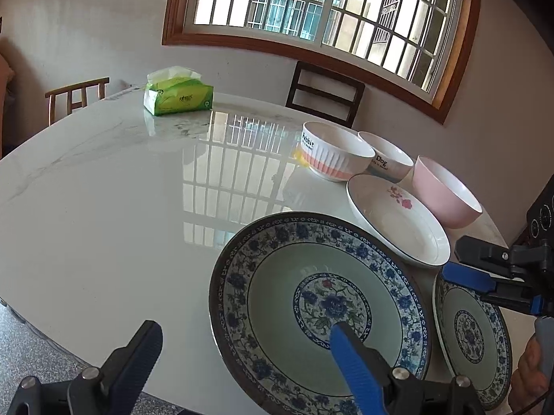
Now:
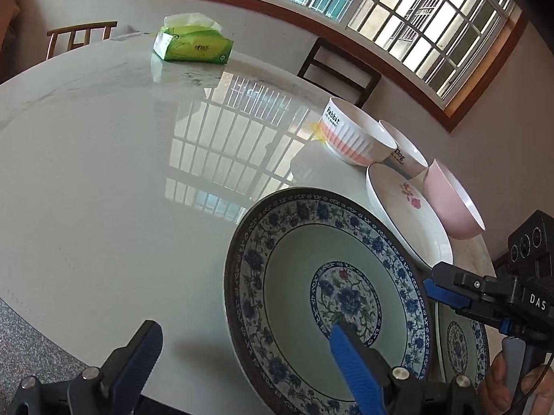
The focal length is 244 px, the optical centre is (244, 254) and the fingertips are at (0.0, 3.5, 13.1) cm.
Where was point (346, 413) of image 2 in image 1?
[336, 407]
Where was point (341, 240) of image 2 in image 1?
[323, 253]
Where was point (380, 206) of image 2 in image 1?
[360, 215]
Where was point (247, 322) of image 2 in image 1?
[231, 330]
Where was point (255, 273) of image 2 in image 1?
[239, 292]
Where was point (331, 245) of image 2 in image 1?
[313, 260]
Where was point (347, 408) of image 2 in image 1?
[337, 403]
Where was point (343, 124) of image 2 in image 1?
[318, 146]
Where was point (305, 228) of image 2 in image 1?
[286, 249]
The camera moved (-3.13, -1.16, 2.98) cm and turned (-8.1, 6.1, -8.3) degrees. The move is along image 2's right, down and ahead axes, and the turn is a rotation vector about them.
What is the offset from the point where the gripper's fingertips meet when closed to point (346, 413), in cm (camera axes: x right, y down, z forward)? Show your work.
In image 1: (336, 407)
Lens distortion: too large to triangulate
Estimated depth ≈ 12.1 cm
Right of the camera ≈ 6.5 cm
Down from the camera ≈ 10.1 cm
Offset = (right, down, depth) - fingertips = (6.5, 10.1, 12.1) - (0.0, 3.5, 13.1) = (6.5, 6.6, -1.0) cm
Is that point where the fingertips would close? no
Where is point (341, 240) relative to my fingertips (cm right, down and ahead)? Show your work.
In image 1: (323, 253)
Lens distortion: small
Corrected for the turn = (323, 253) rotated by (8.1, -6.1, 8.3) degrees = (297, 228)
Disparity in x = 297 - 341 = -44 px
Pixels from centre = 297 - 244 = 53 px
Depth = (focal length * move right - pixels from centre * move ahead) / disparity = (244 * (-3.13) - 53 * 2.98) / (-44) = (-763.72 - 157.94) / (-44) = -921.66 / (-44) = 20.9 cm
Right of the camera ≈ 8.8 cm
Down from the camera ≈ -1.3 cm
Offset = (right, down, depth) - fingertips = (8.8, -1.3, 20.9) - (0.0, 3.5, 13.1) = (8.8, -4.8, 7.8) cm
Is that point where the fingertips would close? no
